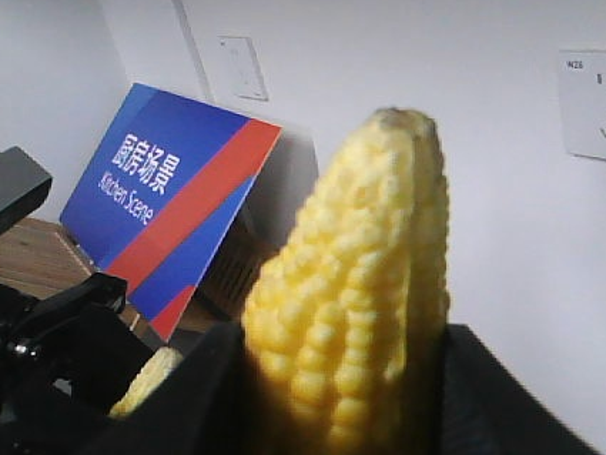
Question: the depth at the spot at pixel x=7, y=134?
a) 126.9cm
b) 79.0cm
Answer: a

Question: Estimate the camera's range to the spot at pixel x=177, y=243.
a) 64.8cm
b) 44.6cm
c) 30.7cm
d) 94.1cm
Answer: d

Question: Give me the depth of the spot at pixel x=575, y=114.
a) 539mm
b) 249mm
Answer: a

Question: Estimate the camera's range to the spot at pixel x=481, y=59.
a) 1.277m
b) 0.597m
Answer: b

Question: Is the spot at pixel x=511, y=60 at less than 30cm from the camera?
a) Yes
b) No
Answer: b

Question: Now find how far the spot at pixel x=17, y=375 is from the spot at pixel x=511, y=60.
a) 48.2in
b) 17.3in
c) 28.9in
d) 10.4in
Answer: b

